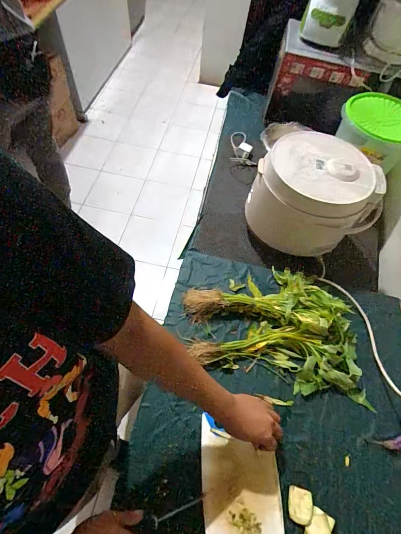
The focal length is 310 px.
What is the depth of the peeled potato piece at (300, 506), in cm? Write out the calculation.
Opposite edges: (301, 488), (299, 525)
Actual size ≈ 7.0 cm
Size in the image = √((301 - 299)² + (525 - 488)²) = 37 px
Depth = focal length · actual size / size in the image = 310 · 7.0 / 37 = 58.6 cm
